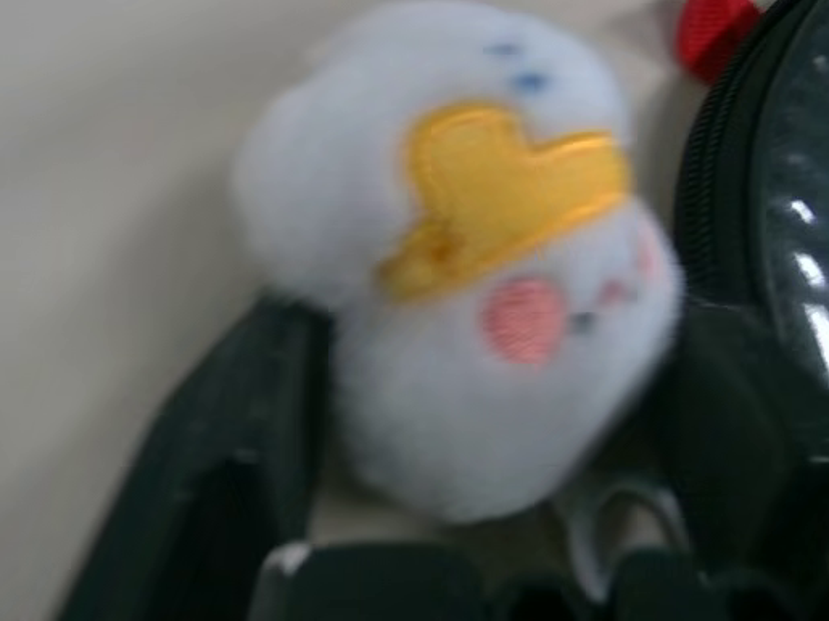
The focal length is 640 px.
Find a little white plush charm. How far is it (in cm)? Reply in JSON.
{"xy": [456, 253], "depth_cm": 7.5}
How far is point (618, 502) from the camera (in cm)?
9.2
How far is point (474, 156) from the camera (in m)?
0.076
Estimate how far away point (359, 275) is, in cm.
7.7
